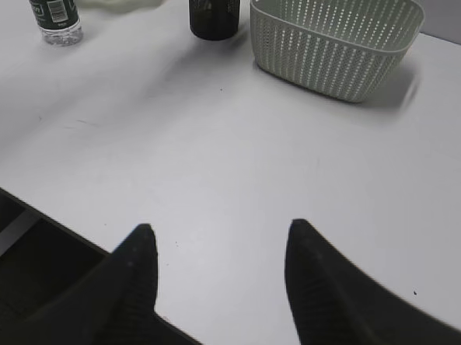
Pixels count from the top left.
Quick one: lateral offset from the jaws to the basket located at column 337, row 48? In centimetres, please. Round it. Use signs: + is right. 14
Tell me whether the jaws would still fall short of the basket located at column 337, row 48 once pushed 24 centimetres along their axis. yes
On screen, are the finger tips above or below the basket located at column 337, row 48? below
